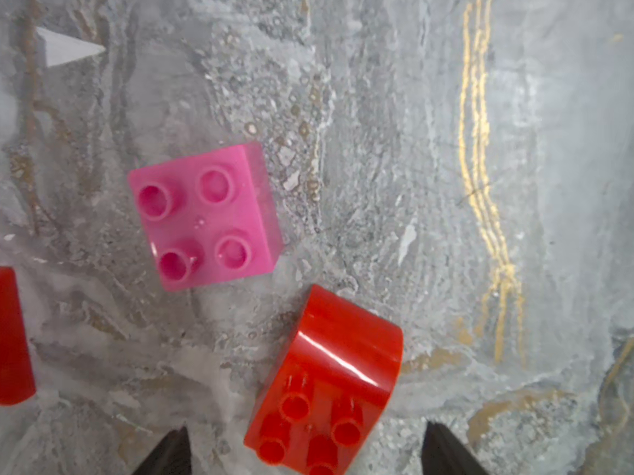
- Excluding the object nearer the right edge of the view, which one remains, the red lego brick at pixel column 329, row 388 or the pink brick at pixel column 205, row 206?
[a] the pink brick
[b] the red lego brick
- a
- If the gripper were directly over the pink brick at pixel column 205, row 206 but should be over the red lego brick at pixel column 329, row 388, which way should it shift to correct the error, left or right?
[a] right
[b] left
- a
